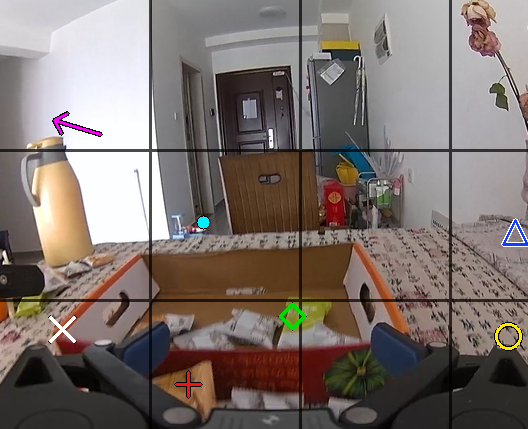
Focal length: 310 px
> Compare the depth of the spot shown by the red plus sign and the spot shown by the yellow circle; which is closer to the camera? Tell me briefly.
The spot shown by the red plus sign is in front.
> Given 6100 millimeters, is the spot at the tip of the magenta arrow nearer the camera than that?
yes
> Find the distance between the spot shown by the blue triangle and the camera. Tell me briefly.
That's 530 millimeters.
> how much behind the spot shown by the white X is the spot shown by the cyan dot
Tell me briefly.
3570 millimeters behind.
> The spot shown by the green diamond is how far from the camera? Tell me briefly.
Around 337 millimeters.
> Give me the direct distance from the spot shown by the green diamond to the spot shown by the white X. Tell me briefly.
253 millimeters or so.
